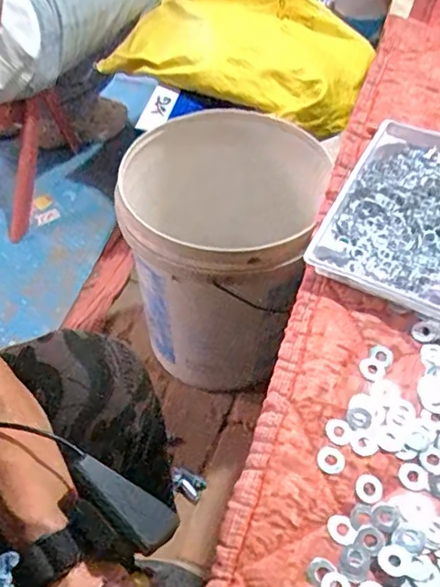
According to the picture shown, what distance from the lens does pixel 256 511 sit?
16.61 inches

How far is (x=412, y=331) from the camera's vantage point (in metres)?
0.534

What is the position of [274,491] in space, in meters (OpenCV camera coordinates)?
(0.042, 0.152, 0.428)

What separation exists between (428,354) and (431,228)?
0.144 meters

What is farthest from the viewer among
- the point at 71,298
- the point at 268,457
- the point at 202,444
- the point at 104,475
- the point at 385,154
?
the point at 71,298

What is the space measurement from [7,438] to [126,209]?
17.53 inches

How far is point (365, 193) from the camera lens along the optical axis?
61.0 centimetres

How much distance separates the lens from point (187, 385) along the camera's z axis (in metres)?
1.010

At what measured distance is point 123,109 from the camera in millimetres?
1290

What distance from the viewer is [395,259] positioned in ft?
1.831

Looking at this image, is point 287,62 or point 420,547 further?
point 287,62

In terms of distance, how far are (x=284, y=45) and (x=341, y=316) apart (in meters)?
0.595

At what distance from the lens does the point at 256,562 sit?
1.302ft

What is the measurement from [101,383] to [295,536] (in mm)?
184

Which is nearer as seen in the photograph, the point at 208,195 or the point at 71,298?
the point at 208,195

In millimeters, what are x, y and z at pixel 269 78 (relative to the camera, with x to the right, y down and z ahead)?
(77, -338, 939)

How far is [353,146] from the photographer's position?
26.19 inches

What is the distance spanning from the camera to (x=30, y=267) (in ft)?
3.735

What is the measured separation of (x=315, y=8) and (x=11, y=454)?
0.900m

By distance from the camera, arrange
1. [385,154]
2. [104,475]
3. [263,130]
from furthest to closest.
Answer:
[263,130] → [385,154] → [104,475]

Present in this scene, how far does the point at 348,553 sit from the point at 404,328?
220 millimetres

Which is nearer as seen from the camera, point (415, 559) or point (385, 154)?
point (415, 559)

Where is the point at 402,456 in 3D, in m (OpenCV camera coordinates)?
(0.147, 0.132, 0.456)
